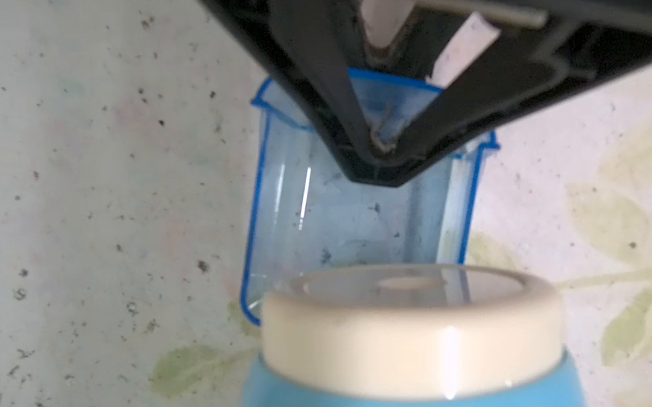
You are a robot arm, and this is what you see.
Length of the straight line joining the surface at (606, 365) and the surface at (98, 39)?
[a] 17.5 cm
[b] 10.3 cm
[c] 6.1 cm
[a] 17.5 cm
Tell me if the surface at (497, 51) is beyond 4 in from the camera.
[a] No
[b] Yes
[a] No
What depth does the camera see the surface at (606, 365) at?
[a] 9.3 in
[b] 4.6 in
[b] 4.6 in
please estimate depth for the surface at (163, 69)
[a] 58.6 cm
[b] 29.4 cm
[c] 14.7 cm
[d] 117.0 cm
[c] 14.7 cm
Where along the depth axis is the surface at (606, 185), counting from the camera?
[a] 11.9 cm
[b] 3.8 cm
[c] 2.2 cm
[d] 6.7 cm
[a] 11.9 cm
